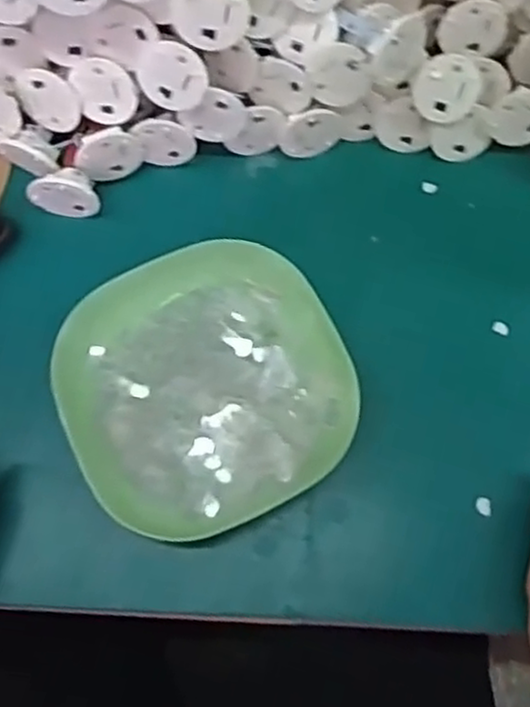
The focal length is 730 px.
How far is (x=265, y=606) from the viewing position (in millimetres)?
372

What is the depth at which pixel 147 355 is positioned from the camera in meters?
0.405

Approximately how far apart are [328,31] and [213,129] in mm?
86

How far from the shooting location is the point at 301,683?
0.671 m

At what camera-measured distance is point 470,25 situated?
398 mm

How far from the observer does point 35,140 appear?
0.422 m

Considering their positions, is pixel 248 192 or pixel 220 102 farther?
pixel 248 192

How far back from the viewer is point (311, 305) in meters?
0.396

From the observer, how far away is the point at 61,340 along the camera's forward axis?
385 mm

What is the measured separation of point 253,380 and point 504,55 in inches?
9.66

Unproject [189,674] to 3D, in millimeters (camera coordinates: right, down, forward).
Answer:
(-61, 264, 635)

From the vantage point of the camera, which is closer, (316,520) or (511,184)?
(316,520)

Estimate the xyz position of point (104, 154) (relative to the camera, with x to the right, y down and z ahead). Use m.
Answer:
(-0.092, -0.114, 0.413)

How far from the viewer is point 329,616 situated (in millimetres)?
371

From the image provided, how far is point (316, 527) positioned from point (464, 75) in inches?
10.29

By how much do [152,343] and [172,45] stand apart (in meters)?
0.160

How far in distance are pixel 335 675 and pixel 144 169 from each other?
0.484 meters

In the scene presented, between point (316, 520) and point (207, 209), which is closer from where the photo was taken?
point (316, 520)

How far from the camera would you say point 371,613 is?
14.63 inches

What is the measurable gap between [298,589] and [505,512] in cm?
11.2

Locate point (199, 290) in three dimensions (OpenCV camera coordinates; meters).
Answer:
(-0.037, -0.037, 0.418)
